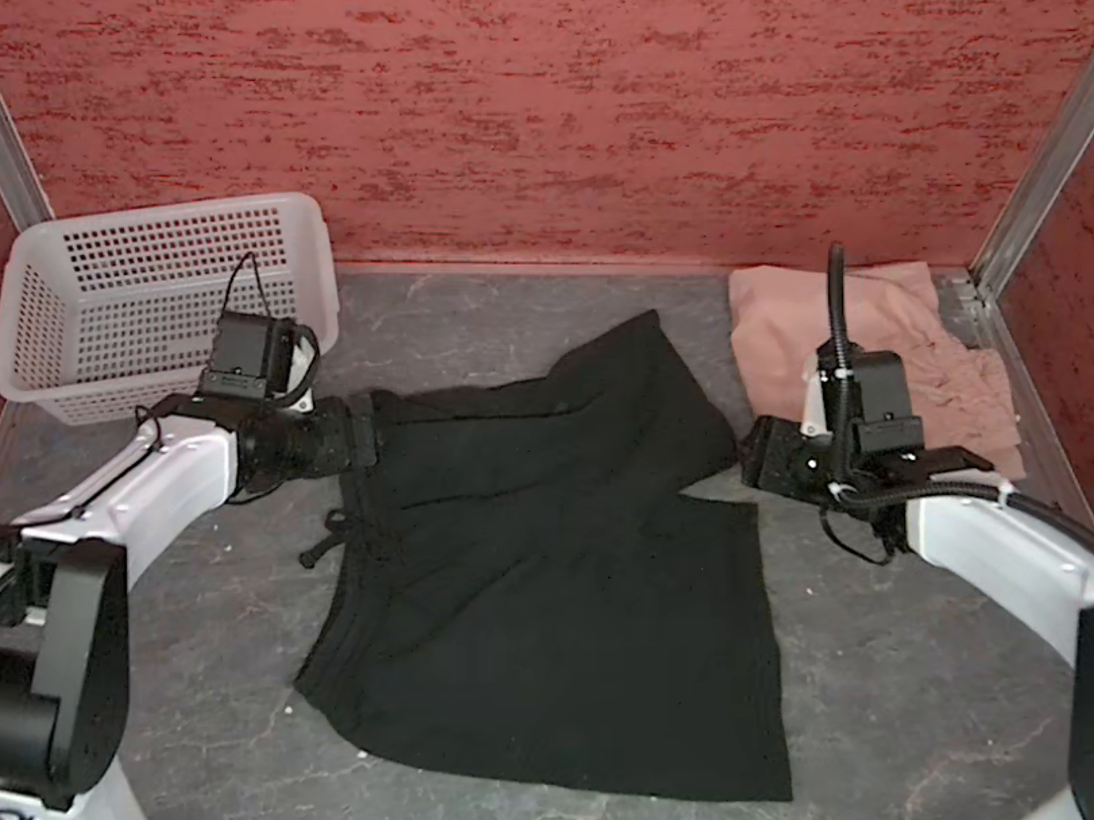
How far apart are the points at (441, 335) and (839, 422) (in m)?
0.538
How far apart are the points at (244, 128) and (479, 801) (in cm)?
74.9
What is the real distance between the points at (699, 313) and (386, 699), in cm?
59.9
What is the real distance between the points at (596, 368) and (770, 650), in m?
0.360
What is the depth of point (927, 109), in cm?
108.9
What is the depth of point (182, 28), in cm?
100.6
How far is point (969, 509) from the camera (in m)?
0.615
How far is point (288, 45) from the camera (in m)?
1.017
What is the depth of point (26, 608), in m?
0.522
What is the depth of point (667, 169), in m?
1.131
